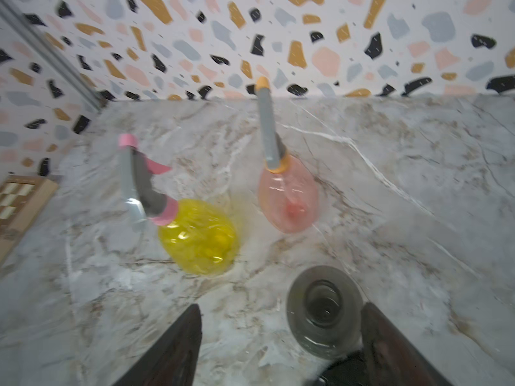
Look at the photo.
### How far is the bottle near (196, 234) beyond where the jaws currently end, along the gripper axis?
The approach-axis offset between the TCP and the bottle near (196, 234) is 6.0 inches.

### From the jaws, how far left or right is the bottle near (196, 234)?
The sideways correction needed to align the end effector with the bottle near (196, 234) is 4.1 inches left.

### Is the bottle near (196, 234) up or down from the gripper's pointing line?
For pointing at the bottle near (196, 234), the required vertical shift in the end effector's frame is down.

